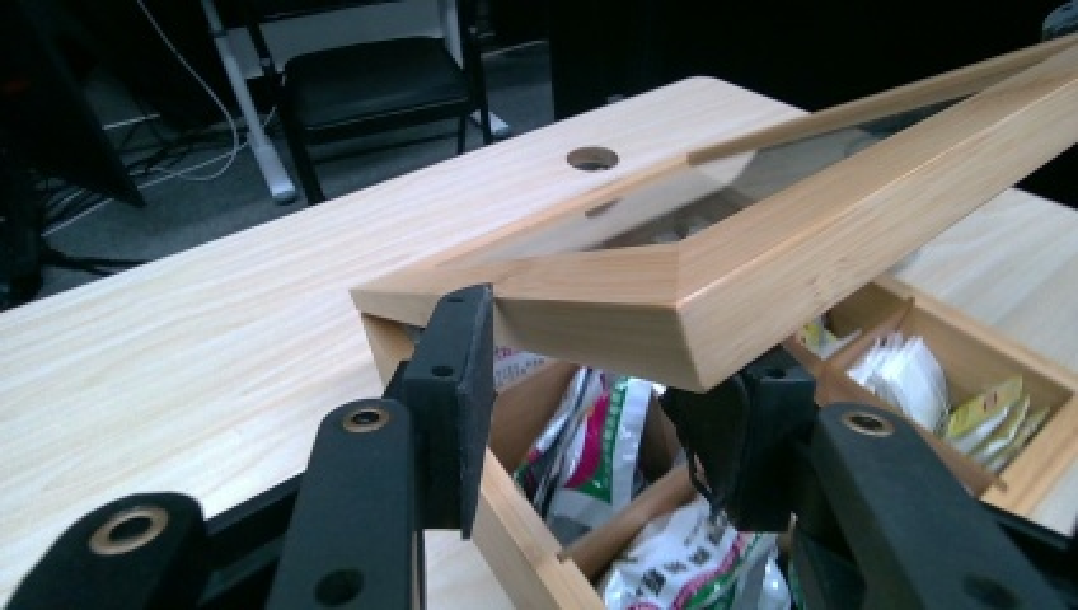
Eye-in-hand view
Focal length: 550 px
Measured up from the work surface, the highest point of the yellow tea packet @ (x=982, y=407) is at 66 mm.
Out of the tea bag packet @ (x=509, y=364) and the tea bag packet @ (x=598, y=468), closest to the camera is the tea bag packet @ (x=598, y=468).
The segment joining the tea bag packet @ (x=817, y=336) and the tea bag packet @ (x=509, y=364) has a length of 151 mm.
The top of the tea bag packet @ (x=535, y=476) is 76 mm above the work surface.
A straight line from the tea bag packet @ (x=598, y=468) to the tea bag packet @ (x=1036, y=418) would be 179 mm long.
